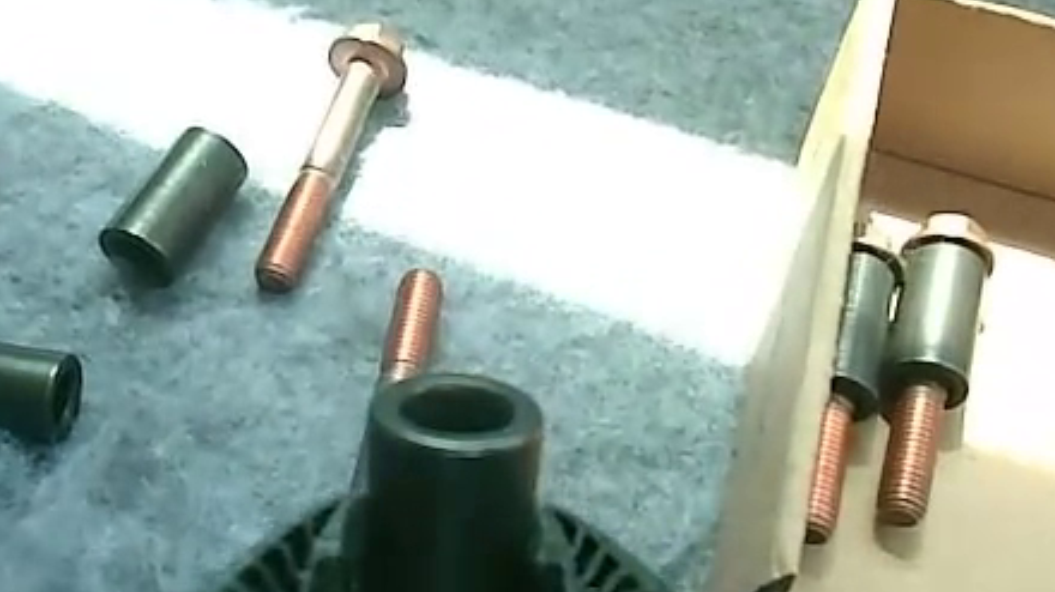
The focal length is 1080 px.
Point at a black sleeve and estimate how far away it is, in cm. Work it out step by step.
Pixel: (449, 528)
Edge pixels: (341, 552), (540, 549)
Size in pixels = sqrt((540 - 341)^2 + (552 - 549)^2) = 199 px
Physical size: about 2.2 cm
Distance from the camera = focal length * physical size / size in pixels = 1080 * 2.2 / 199 = 11.9 cm
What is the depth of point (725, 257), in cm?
25.3
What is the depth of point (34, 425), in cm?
20.4
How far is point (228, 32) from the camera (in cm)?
28.0
